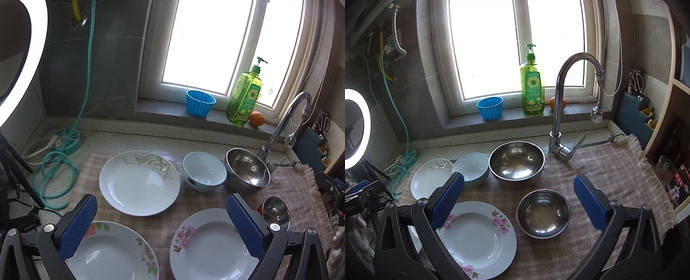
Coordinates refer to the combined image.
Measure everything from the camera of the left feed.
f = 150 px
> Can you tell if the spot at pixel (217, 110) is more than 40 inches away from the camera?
No
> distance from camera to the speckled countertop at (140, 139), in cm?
About 48.3 centimetres
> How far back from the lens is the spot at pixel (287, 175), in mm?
About 454 millimetres
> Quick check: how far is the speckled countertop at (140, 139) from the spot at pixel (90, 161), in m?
About 0.188 metres
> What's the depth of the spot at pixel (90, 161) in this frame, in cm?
About 33.0 centimetres
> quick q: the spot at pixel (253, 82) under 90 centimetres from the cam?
Yes
